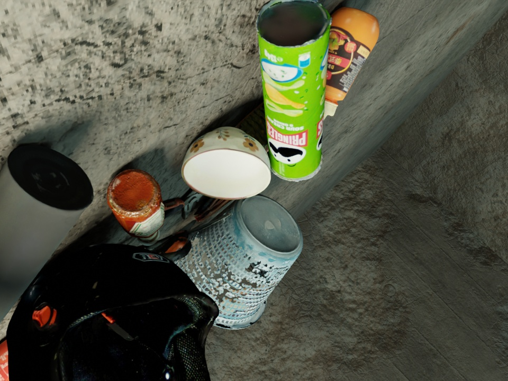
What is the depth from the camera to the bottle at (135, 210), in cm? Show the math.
Edges: (141, 170), (141, 241)
Actual size parallel to the image plane ~ 8.9 cm
Apparent size = 241 - 170 = 71 px
Focal length ~ 490 px
Depth = focal length * actual size / apparent size = 490 * 8.9 / 71 = 61.4 cm
